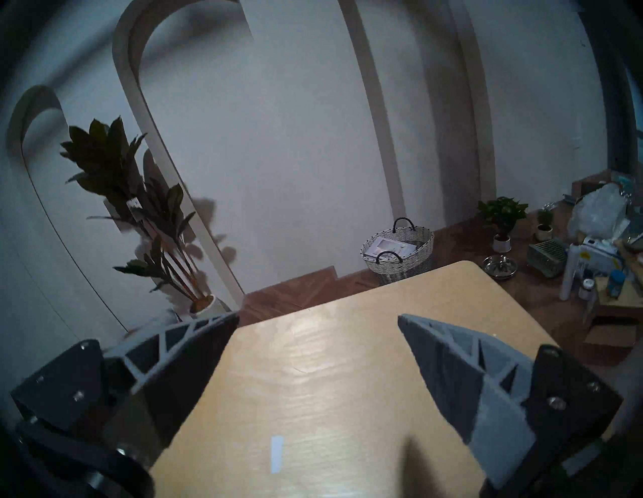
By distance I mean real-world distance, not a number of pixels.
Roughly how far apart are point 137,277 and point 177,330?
2306mm

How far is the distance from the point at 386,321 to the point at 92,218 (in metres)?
2.249

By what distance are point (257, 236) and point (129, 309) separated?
1412mm

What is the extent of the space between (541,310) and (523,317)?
1.143m

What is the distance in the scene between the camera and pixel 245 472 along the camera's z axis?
0.237 meters

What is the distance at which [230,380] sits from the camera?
365mm

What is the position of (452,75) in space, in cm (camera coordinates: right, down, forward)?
(90.1, -115.9, 143.1)

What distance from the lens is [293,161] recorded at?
63.32 inches

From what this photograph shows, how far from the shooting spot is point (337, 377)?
31.7 centimetres

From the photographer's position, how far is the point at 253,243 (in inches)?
73.09

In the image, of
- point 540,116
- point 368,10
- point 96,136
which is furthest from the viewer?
point 540,116

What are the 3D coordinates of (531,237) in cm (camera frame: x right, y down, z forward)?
(147.3, -7.4, 148.6)

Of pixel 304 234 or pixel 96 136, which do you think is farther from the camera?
pixel 304 234

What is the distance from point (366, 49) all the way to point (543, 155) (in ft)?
4.831

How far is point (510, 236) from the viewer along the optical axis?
1576mm

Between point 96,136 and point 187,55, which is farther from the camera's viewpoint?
point 187,55

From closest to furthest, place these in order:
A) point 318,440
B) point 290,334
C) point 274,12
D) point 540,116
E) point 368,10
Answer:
point 318,440, point 290,334, point 274,12, point 368,10, point 540,116

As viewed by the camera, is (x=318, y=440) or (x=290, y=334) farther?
(x=290, y=334)

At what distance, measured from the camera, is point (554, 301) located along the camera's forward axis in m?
1.038

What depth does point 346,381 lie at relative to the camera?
307 mm

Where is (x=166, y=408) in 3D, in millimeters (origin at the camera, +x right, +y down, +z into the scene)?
(-47, 50, 66)

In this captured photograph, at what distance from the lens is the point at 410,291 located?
0.409 meters
